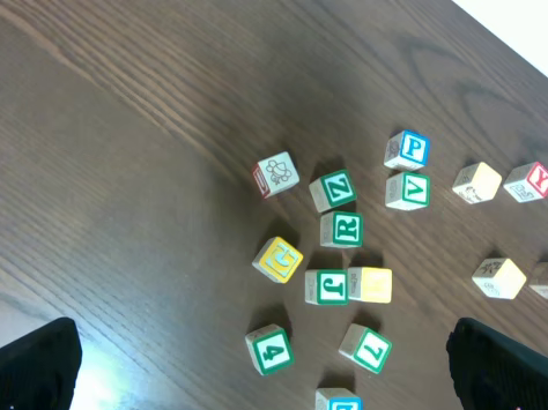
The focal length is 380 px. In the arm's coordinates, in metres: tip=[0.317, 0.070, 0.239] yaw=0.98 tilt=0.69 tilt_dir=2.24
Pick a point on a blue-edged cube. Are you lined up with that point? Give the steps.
Blue-edged cube: pixel (406, 150)
Spot straight below the gripper: (191, 298)
Offset right in the picture ≈ 0.200 m
Offset up in the picture ≈ 0.142 m
Picture right, in the arm's axes = (cos(yaw), sin(yaw)) = (cos(0.98), sin(0.98)) = (0.557, 0.830)
Picture up, in the arm's axes = (-sin(yaw), cos(yaw)) = (-0.830, 0.557)
Move = offset right × picture right + offset up × picture up = 0.200 × (0.557, 0.830) + 0.142 × (-0.830, 0.557) = (-0.006, 0.245) m
New position = tip + move = (0.317, 0.070) + (-0.006, 0.245) = (0.311, 0.315) m
Distance to move = √((-0.006)² + 0.245²) = 0.245 m
Lined up (within 0.02 m)? 0.245 ≥ 0.02, so no
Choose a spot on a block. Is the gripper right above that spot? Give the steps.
Block: pixel (278, 259)
Spot straight below the gripper: (191, 298)
Offset right in the picture ≈ 0.070 m
Offset up in the picture ≈ 0.034 m
Picture right, in the arm's axes = (cos(yaw), sin(yaw)) = (cos(0.98), sin(0.98)) = (0.557, 0.830)
Picture up, in the arm's axes = (-sin(yaw), cos(yaw)) = (-0.830, 0.557)
Move = offset right × picture right + offset up × picture up = 0.070 × (0.557, 0.830) + 0.034 × (-0.830, 0.557) = (0.011, 0.077) m
New position = tip + move = (0.317, 0.070) + (0.011, 0.077) = (0.328, 0.147) m
Distance to move = √(0.011² + 0.077²) = 0.078 m
Lined up (within 0.02 m)? 0.078 ≥ 0.02, so no
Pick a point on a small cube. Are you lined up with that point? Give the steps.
Small cube: pixel (267, 342)
Spot straight below the gripper: (191, 298)
Offset right in the picture ≈ 0.062 m
Offset up in the picture ≈ -0.034 m
Picture right, in the arm's axes = (cos(yaw), sin(yaw)) = (cos(0.98), sin(0.98)) = (0.557, 0.830)
Picture up, in the arm's axes = (-sin(yaw), cos(yaw)) = (-0.830, 0.557)
Move = offset right × picture right + offset up × picture up = 0.062 × (0.557, 0.830) + (-0.034) × (-0.830, 0.557) = (0.063, 0.033) m
New position = tip + move = (0.317, 0.070) + (0.063, 0.033) = (0.380, 0.103) m
Distance to move = √(0.063² + 0.033²) = 0.071 m
Lined up (within 0.02 m)? 0.071 ≥ 0.02, so no
